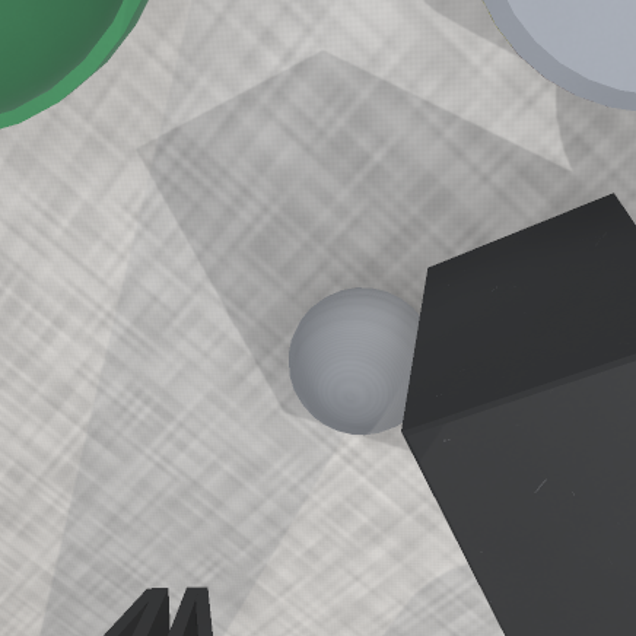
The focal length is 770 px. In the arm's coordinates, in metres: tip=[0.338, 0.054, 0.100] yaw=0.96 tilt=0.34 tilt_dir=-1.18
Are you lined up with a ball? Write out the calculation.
Ball: pixel (355, 359)
Where the gripper would land: (309, 339)
Error right in the picture ≈ 0.012 m
Error up in the picture ≈ -0.001 m
Picture right, in the arm's axes = (cos(yaw), sin(yaw)) = (cos(0.96), sin(0.96)) = (0.574, 0.819)
Picture up, in the arm's axes = (-sin(yaw), cos(yaw)) = (-0.819, 0.574)
Move = error right · picture right + error up · picture up = 0.012 · (0.574, 0.819) + (-0.001) · (-0.819, 0.574) = (0.008, 0.009) m
Goal = tip + move = (0.338, 0.054) + (0.008, 0.009) = (0.346, 0.063) m
Length of the move = √(0.008² + 0.009²) = 0.012 m
Lined up (within 0.02 m)? 0.012 < 0.02, so yes
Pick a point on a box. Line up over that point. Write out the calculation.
Box: pixel (598, 468)
Where the gripper would land: (309, 339)
Error right in the picture ≈ 0.061 m
Error up in the picture ≈ 0.006 m (measured in the arm's xy plane; from this camera angle, the point appears below the landing spot)
Picture right, in the arm's axes = (cos(yaw), sin(yaw)) = (cos(0.96), sin(0.96)) = (0.574, 0.819)
Picture up, in the arm's axes = (-sin(yaw), cos(yaw)) = (-0.819, 0.574)
Move = error right · picture right + error up · picture up = 0.061 · (0.574, 0.819) + 0.006 · (-0.819, 0.574) = (0.030, 0.053) m
Goal = tip + move = (0.338, 0.054) + (0.030, 0.053) = (0.368, 0.107) m
Length of the move = √(0.030² + 0.053²) = 0.061 m
Lined up before moving (within 0.02 m)? 0.061 ≥ 0.02, so no
